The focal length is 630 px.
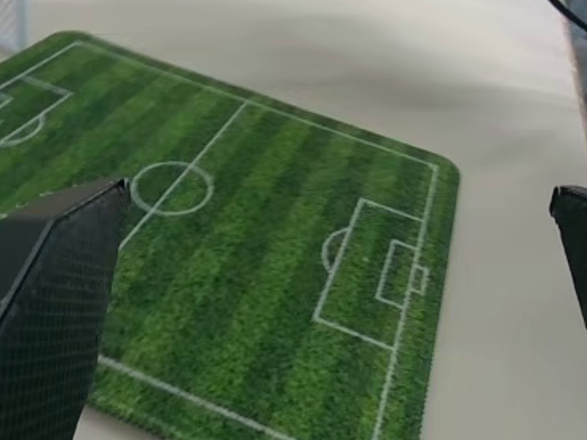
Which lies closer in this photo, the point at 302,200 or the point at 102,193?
the point at 102,193

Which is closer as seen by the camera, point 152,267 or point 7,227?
point 7,227

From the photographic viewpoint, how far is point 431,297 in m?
0.248

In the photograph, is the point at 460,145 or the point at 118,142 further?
the point at 460,145

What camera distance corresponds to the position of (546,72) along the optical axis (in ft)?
1.464

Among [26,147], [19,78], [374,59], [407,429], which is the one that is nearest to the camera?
[407,429]

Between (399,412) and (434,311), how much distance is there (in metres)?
0.050

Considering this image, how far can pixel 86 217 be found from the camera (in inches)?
3.30

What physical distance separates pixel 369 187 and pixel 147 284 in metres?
0.118

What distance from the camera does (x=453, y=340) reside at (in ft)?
0.768

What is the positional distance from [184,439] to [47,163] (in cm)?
13.9

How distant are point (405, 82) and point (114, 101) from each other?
0.181 metres

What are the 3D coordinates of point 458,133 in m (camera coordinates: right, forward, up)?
(0.094, 0.355, 0.050)

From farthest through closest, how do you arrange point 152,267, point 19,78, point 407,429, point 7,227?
point 19,78, point 152,267, point 407,429, point 7,227

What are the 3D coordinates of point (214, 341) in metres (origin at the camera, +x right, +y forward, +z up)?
(-0.026, 0.213, -0.040)

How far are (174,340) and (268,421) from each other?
0.041 m

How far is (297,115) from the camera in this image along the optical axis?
336mm

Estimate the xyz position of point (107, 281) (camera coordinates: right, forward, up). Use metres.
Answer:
(-0.027, 0.093, -0.009)

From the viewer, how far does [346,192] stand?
0.955ft

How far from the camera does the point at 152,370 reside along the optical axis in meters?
0.201

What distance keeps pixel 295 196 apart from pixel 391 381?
0.098 m

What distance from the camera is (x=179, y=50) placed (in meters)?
0.374

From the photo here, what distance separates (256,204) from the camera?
27.2 cm
